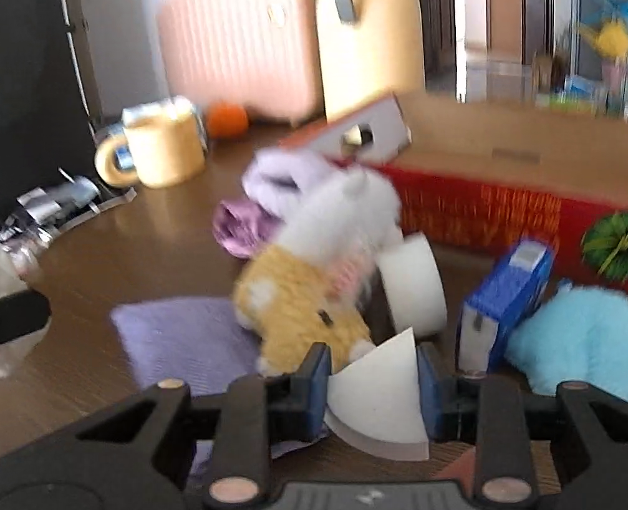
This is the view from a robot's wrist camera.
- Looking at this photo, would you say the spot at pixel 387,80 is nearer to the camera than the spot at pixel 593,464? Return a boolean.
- False
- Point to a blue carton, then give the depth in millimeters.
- 503,307, 221 millimeters
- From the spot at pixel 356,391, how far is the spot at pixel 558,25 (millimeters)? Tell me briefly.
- roughly 4772 millimeters
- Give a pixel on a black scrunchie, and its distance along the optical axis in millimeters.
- I can't find the black scrunchie in this picture.
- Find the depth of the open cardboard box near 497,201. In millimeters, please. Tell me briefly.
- Estimated at 308 millimeters.
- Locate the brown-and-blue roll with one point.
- I can't see the brown-and-blue roll here.
